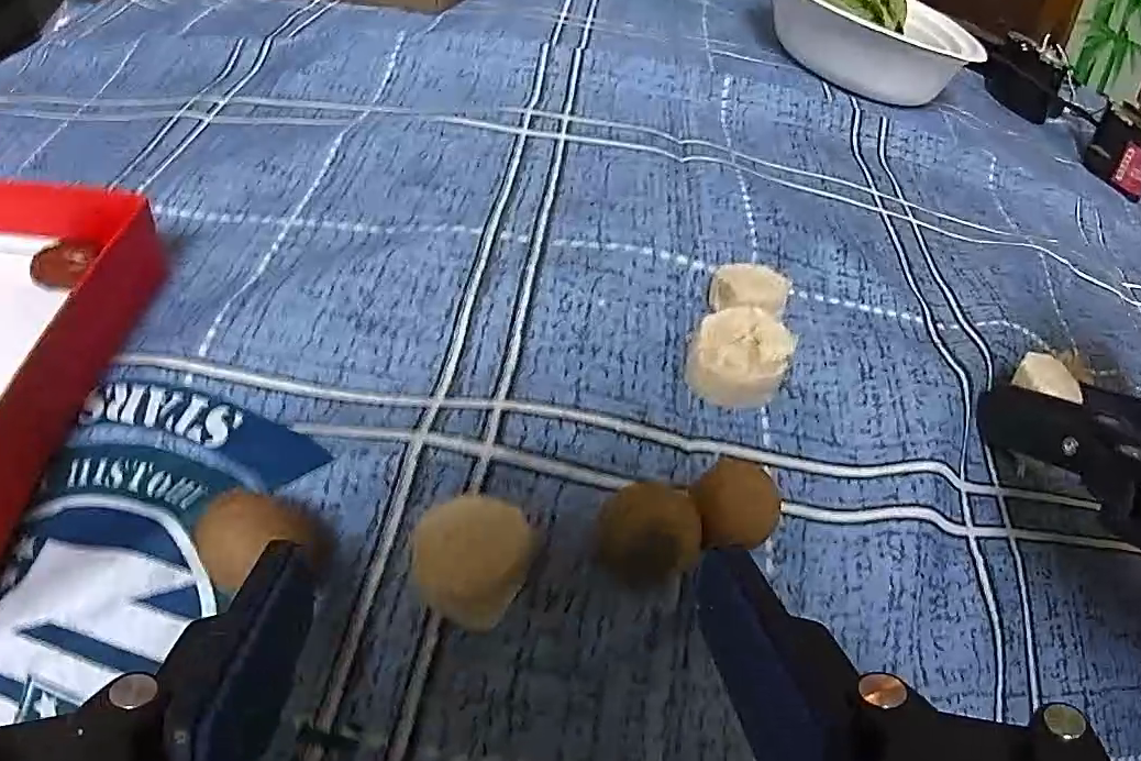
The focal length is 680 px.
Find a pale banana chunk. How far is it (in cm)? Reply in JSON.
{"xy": [474, 560], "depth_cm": 12.9}
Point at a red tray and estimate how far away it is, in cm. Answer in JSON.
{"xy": [51, 393], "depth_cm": 14.6}
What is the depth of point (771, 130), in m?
0.277
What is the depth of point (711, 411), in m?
0.172
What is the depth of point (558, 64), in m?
0.303
